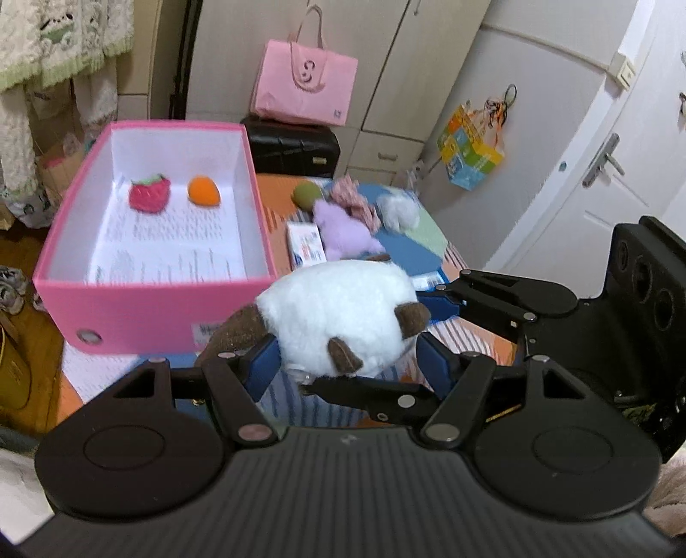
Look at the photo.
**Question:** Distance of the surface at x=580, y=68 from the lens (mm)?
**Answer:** 616 mm

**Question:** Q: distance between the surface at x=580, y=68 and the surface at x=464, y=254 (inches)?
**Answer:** 31.7 in

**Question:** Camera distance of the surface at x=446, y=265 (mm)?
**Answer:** 507 mm

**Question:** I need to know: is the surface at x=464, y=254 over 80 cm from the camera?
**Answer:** yes

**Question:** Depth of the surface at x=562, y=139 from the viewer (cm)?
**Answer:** 73.2 cm

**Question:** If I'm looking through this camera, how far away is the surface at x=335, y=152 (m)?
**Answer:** 1.021 m

